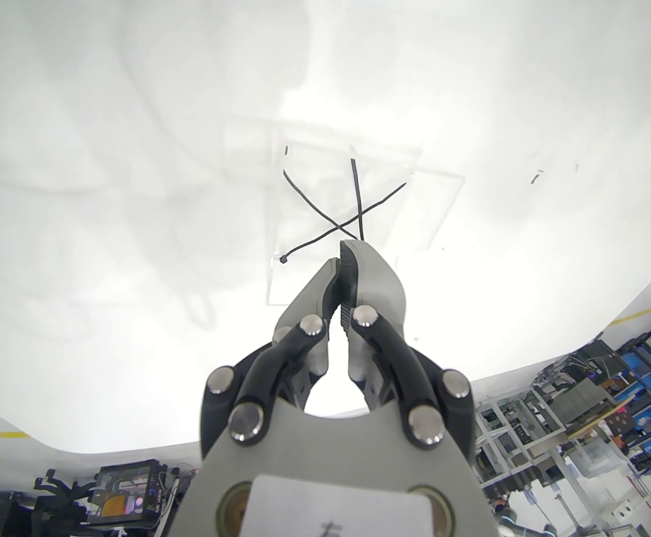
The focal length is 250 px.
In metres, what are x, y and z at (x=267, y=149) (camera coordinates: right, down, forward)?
(-0.034, -0.058, 0.131)

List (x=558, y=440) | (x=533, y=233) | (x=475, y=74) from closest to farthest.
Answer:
(x=475, y=74), (x=533, y=233), (x=558, y=440)

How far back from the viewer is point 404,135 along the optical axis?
144 mm

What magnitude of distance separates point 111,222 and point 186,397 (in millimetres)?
230

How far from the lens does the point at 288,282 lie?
0.637 feet

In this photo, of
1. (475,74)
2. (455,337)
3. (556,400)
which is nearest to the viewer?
(475,74)

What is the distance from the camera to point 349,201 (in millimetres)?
162

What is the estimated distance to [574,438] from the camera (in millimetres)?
3042

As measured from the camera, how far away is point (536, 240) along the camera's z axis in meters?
0.239

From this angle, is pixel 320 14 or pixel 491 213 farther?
pixel 491 213

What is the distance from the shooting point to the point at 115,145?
11.2 centimetres

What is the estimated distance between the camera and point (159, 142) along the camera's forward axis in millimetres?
116

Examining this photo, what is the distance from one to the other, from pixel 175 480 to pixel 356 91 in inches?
132.84

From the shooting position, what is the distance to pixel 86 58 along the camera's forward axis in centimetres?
8.9

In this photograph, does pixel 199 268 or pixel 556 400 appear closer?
pixel 199 268

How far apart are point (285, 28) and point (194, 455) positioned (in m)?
3.245

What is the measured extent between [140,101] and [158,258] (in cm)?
9.3

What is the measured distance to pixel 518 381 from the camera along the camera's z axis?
3.416 meters

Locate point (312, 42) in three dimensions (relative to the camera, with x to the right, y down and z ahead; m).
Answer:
(-0.008, -0.098, 0.108)

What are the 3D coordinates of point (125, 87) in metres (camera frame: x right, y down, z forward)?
(-0.093, -0.076, 0.099)

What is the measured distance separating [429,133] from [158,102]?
0.148m

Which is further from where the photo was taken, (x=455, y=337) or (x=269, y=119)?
(x=455, y=337)

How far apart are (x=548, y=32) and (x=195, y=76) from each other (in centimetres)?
19.3
